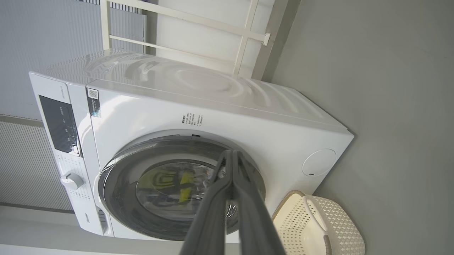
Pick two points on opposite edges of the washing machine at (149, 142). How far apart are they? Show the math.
Physical span ≈ 82.3 cm
Edge pixels: (58, 170), (305, 97)
Span in pixels = √((305 - 58)² + (170 - 97)²) = 258 px
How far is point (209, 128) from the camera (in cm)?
43.4
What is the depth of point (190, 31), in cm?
103.7
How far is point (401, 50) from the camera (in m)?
0.411
